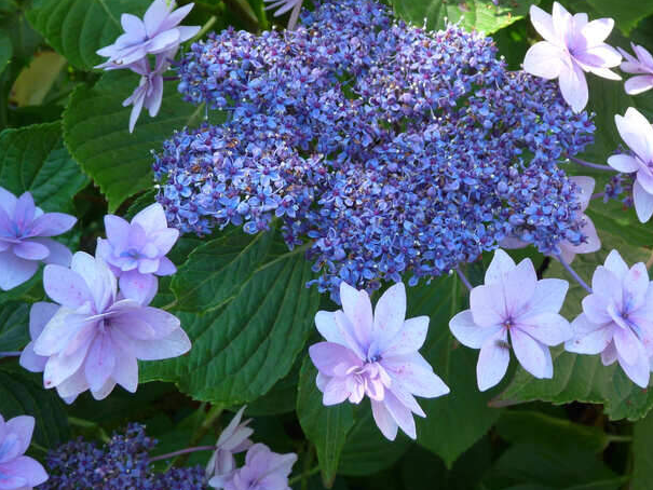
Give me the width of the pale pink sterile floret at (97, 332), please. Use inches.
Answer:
1.8
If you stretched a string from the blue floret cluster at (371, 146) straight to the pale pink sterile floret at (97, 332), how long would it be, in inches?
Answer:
4.2
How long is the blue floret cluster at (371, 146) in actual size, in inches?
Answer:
5.2
